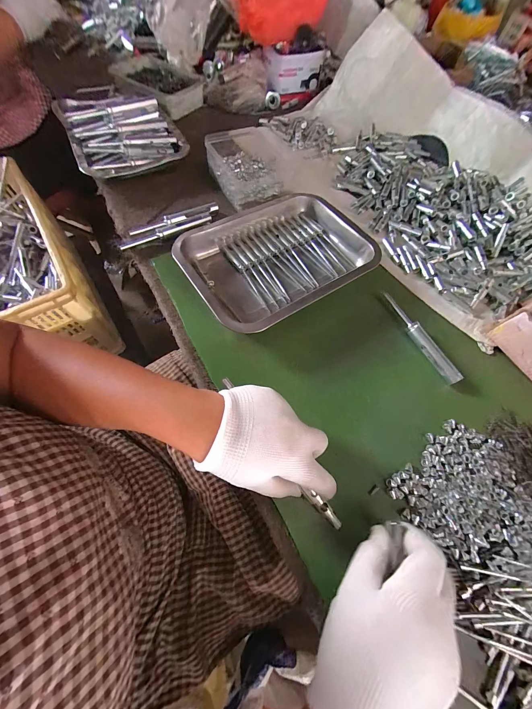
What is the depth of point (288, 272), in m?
0.353
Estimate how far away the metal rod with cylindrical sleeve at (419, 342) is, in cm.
34.4
